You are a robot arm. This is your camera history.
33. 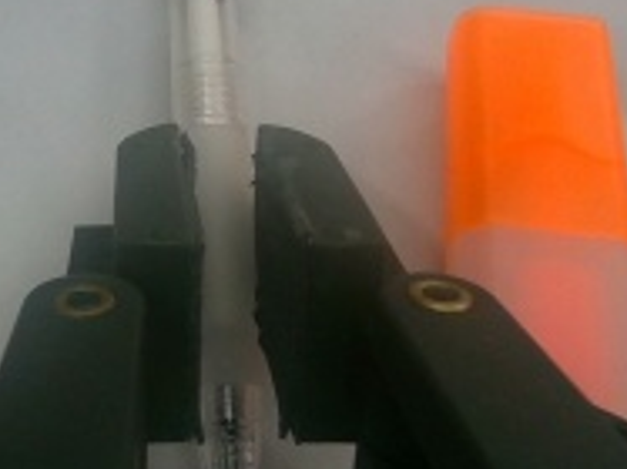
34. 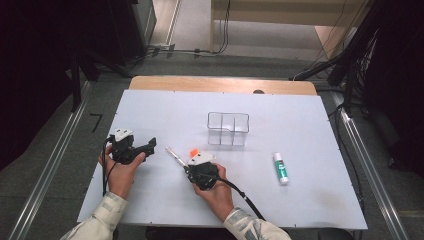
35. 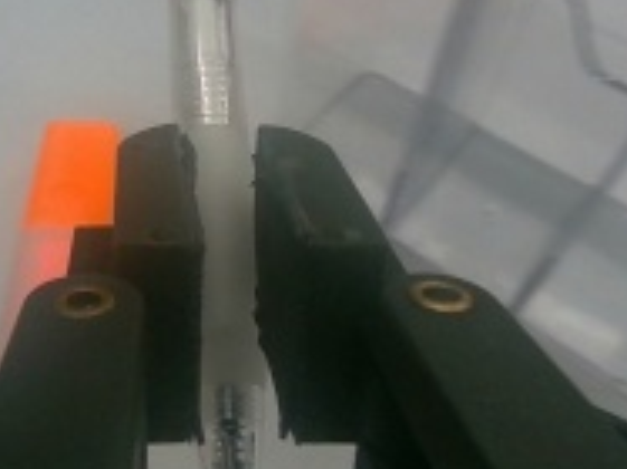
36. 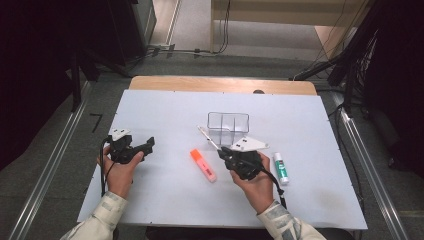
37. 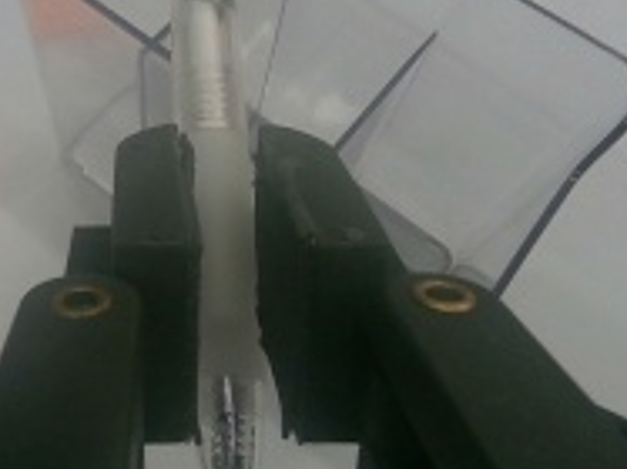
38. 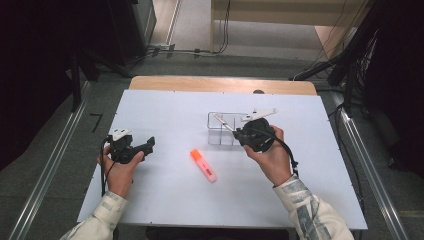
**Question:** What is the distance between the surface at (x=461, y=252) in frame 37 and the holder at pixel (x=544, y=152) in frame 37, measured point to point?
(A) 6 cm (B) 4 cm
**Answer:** (A)

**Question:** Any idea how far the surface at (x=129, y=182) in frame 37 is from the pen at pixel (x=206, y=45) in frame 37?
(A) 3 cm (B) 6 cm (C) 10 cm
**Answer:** (A)

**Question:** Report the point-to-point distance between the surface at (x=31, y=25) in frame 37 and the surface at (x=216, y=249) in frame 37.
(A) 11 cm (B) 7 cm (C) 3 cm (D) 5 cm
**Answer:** (A)

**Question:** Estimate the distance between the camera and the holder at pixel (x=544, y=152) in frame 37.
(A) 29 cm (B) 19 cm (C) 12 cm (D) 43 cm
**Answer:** (B)

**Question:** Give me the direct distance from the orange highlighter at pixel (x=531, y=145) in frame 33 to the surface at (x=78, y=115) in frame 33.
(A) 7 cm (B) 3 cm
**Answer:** (A)

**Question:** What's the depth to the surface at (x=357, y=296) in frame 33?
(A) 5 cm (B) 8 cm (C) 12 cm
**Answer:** (B)

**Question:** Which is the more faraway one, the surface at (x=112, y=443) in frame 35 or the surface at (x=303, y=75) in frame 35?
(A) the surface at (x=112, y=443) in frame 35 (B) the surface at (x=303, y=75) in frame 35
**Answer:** (B)

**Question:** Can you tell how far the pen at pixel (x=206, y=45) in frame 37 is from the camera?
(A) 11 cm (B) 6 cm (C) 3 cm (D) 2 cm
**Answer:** (A)

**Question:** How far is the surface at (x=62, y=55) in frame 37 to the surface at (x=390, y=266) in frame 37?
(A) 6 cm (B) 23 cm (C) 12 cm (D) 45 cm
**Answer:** (C)

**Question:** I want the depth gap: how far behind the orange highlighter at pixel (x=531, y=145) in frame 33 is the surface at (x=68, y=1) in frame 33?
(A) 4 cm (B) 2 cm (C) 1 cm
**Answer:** (B)

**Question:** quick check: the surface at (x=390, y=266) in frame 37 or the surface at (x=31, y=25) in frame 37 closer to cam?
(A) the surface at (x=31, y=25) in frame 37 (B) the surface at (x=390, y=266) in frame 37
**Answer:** (B)

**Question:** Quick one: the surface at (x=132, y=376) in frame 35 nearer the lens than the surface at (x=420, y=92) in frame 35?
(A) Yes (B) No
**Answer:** (A)

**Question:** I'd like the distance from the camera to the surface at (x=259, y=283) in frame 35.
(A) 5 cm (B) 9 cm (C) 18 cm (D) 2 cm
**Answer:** (B)

